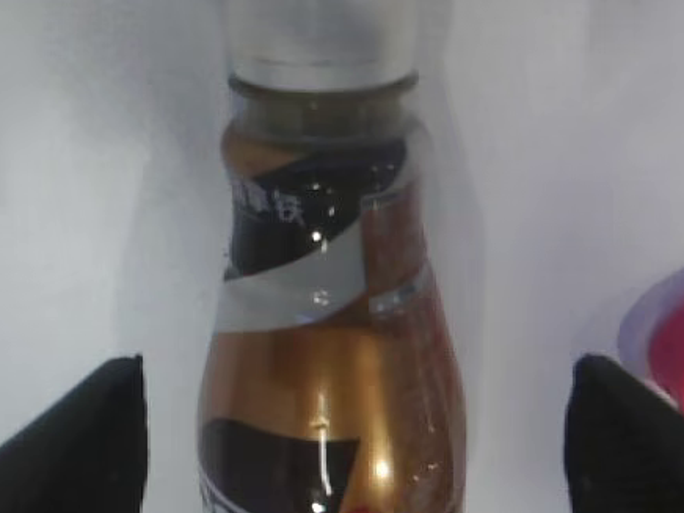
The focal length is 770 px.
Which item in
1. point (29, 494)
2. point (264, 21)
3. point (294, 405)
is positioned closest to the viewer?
point (29, 494)

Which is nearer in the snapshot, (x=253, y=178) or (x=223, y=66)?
(x=253, y=178)

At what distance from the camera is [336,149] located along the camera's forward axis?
0.121 meters

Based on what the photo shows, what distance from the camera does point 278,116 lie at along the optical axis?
0.121 meters

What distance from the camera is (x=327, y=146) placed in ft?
0.397

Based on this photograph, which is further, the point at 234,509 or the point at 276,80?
the point at 234,509

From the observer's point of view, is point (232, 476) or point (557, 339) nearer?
point (232, 476)

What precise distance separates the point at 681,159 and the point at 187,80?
4.38 inches

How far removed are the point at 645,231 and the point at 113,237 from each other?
0.404 ft

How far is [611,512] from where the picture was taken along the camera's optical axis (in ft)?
0.349

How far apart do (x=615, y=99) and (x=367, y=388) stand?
0.276ft

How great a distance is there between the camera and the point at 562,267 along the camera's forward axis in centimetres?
18.7

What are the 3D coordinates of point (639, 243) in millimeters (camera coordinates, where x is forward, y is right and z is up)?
(186, 71, 3)

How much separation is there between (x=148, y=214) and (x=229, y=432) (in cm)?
5.1

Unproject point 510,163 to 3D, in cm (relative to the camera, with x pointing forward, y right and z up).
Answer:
(17.1, 3.8, 2.1)

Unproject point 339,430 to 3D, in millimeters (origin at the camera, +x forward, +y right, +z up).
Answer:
(138, 0, -30)

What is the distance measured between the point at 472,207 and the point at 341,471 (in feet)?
0.222

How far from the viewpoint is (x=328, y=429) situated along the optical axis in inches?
5.41

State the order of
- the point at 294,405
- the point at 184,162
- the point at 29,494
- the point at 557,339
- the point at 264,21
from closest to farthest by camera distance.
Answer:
the point at 29,494
the point at 264,21
the point at 294,405
the point at 184,162
the point at 557,339

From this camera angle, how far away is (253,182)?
127 millimetres

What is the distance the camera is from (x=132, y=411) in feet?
0.362

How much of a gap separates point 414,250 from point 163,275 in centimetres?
6.7

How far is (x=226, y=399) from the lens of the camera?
0.146 m
